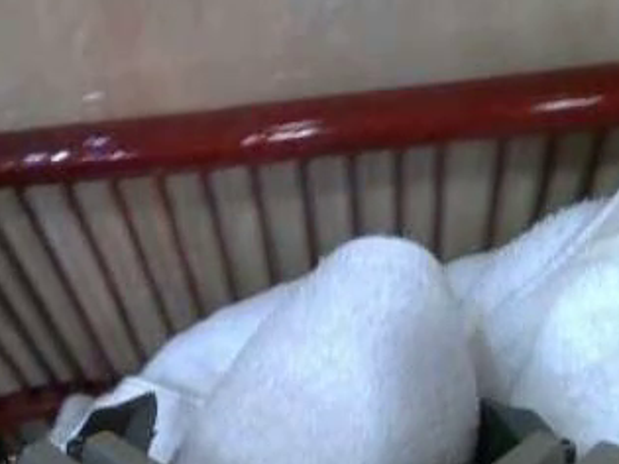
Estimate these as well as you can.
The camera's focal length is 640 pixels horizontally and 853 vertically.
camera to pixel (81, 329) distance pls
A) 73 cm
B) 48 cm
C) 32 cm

C

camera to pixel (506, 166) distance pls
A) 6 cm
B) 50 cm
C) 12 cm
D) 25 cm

D

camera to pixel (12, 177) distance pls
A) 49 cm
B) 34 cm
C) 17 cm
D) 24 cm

D

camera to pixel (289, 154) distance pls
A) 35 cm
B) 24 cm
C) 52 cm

B

